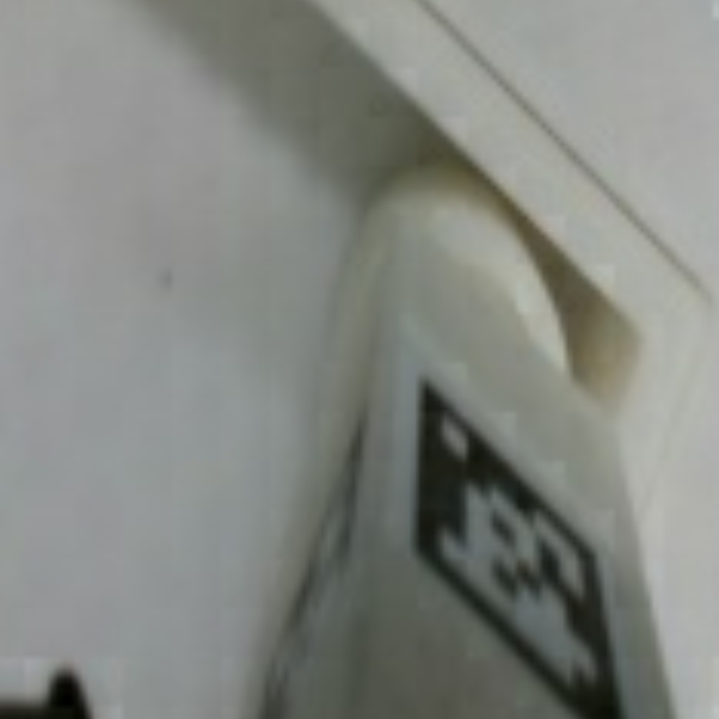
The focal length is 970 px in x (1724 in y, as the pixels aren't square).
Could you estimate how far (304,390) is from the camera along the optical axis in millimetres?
153

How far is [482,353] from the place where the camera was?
0.355ft

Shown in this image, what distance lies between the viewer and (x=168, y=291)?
0.499 ft

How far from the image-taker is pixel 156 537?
0.515 ft

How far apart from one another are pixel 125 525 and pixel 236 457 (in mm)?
18

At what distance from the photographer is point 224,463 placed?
0.509ft

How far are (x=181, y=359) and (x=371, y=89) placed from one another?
0.038 m

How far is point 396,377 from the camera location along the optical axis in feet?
0.301

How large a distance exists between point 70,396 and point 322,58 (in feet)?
0.161

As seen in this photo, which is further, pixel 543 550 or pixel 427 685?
pixel 543 550

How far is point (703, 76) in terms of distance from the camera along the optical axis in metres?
0.120

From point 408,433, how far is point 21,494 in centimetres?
9.0

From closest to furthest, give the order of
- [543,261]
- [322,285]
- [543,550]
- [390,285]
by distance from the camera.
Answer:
[543,550] < [390,285] < [543,261] < [322,285]

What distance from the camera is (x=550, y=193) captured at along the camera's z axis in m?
0.123

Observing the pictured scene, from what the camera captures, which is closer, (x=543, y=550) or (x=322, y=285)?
(x=543, y=550)

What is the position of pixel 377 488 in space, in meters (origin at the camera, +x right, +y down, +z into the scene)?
(0.001, 0.006, 0.078)

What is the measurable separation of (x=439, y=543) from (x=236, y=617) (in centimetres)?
8.6

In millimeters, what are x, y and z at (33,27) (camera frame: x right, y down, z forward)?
(-48, -28, 147)

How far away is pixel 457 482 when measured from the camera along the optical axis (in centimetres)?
8.6

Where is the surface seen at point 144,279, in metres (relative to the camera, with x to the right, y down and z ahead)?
(-0.033, -0.007, 0.152)

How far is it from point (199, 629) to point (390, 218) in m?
0.052

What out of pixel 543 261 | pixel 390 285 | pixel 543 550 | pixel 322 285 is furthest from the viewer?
pixel 322 285
